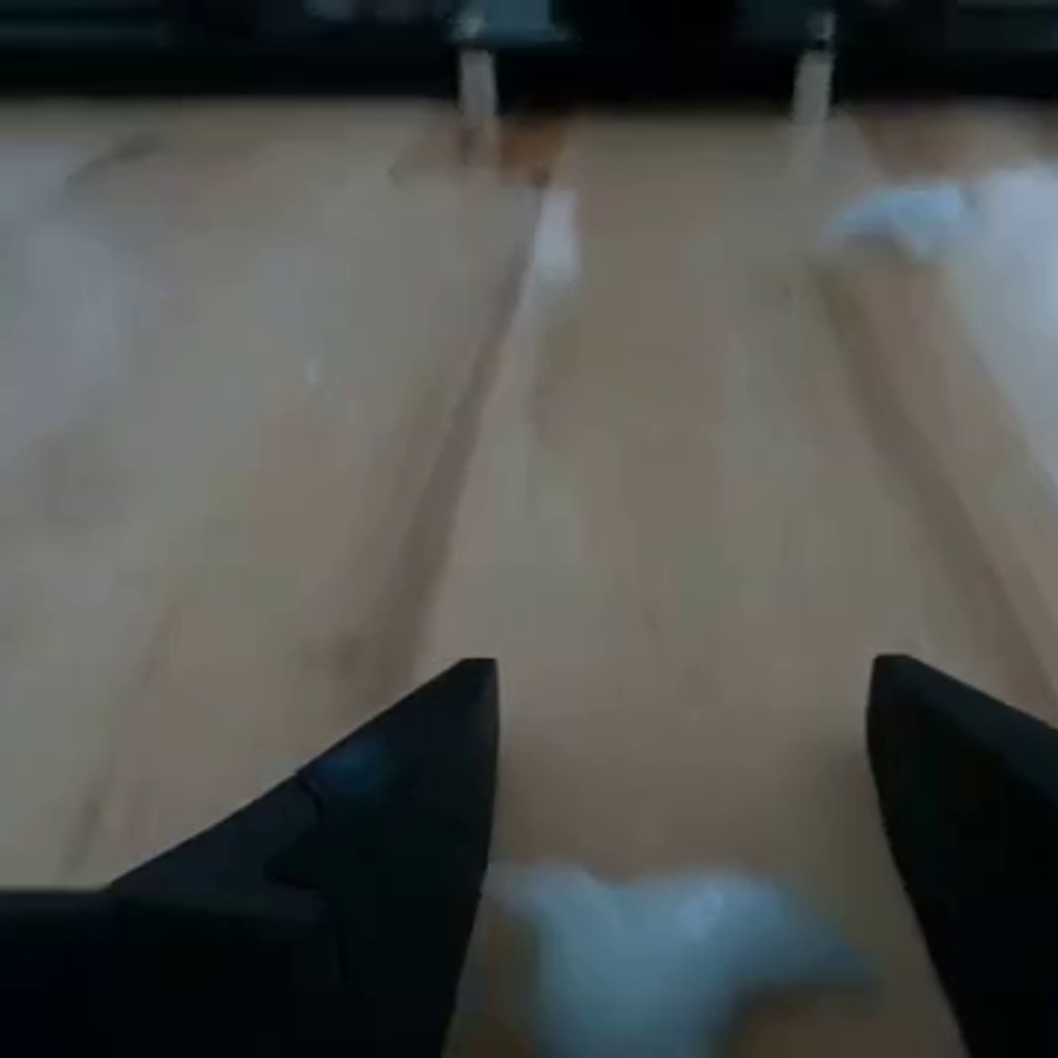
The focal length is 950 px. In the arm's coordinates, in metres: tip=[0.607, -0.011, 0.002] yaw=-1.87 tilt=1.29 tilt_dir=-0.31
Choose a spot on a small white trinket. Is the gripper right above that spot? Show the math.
Small white trinket: pixel (668, 947)
Where the gripper would land: (683, 711)
Offset right in the image ≈ -0.004 m
Offset up in the image ≈ -0.028 m
Image right, in the arm's axes = (cos(yaw), sin(yaw)) = (cos(-1.87), sin(-1.87)) = (-0.295, -0.956)
Image up, in the arm's axes = (-sin(yaw), cos(yaw)) = (0.956, -0.295)
Move = offset right × image right + offset up × image up = -0.004 × (-0.295, -0.956) + (-0.028) × (0.956, -0.295) = (-0.026, 0.012) m
Target = tip + move = (0.607, -0.011) + (-0.026, 0.012) = (0.581, 0.001) m
Length of the move = √((-0.026)² + 0.012²) = 0.029 m
Lined up (within 0.02 m)? 0.029 ≥ 0.02, so no
